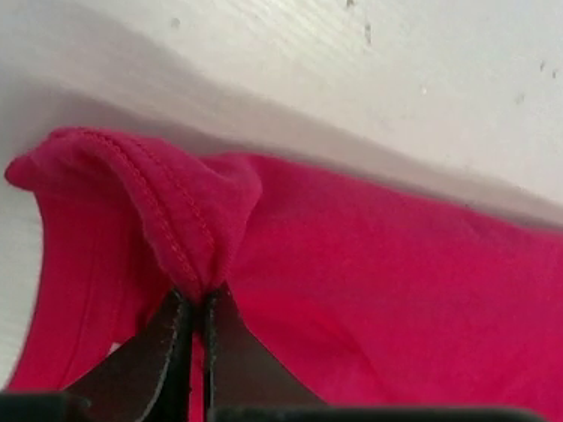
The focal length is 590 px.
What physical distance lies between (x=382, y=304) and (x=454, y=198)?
0.05 meters

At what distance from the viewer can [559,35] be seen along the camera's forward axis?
0.22 metres

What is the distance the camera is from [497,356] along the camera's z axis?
283 mm

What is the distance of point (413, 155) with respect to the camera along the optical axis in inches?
8.62

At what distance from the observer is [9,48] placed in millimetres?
149

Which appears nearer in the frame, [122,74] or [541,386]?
[122,74]

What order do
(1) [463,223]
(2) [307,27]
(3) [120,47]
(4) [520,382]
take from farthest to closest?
1. (4) [520,382]
2. (1) [463,223]
3. (2) [307,27]
4. (3) [120,47]

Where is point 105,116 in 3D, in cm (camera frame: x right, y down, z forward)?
(-5.1, -2.7, 16.7)

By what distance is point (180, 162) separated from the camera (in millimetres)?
156

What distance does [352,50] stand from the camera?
190mm

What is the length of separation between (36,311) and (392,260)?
0.417ft

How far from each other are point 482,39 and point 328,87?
0.197 feet

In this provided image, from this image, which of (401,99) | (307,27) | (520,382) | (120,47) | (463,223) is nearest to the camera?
(120,47)

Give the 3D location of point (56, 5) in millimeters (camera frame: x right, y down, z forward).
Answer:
(-59, -54, 149)

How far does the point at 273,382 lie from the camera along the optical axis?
0.283 ft

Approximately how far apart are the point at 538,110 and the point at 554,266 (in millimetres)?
73

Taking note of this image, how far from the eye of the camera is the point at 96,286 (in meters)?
0.18

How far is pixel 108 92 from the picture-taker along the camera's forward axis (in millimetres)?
164

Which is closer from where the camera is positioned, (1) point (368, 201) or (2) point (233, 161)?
(2) point (233, 161)

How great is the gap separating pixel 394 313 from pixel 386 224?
0.05 m

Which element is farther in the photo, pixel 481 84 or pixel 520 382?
pixel 520 382

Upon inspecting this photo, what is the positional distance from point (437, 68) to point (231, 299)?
119mm

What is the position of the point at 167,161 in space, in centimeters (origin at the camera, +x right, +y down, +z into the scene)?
(-3.0, -1.3, 15.3)
